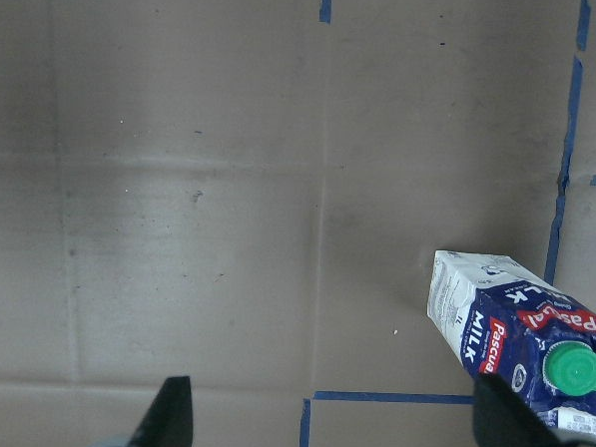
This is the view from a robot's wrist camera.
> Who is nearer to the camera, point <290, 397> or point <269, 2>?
point <269, 2>
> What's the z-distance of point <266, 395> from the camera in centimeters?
49.1 centimetres
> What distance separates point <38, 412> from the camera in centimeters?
49.5 centimetres
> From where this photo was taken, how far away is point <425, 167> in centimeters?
44.6 centimetres
